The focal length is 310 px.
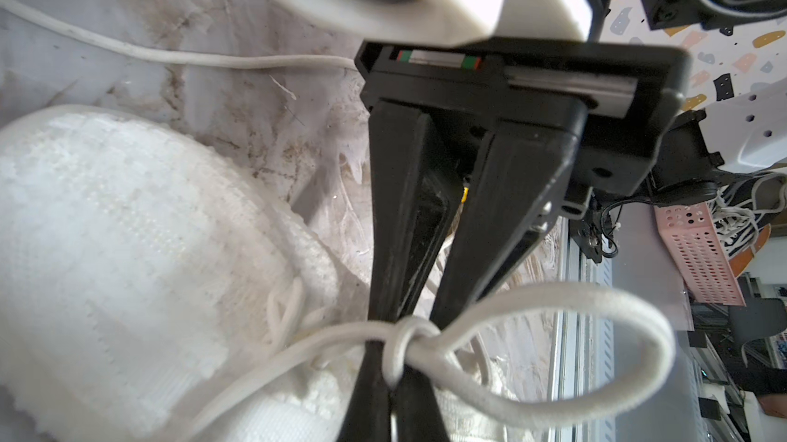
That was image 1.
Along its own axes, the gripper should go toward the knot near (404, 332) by 0 cm right and 2 cm up.
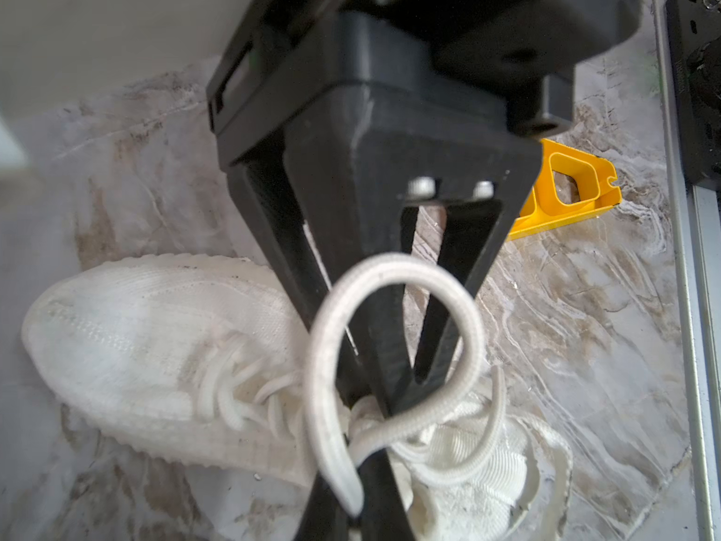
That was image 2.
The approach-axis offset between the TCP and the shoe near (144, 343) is 5 cm.
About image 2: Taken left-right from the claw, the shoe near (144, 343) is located 9 cm left.
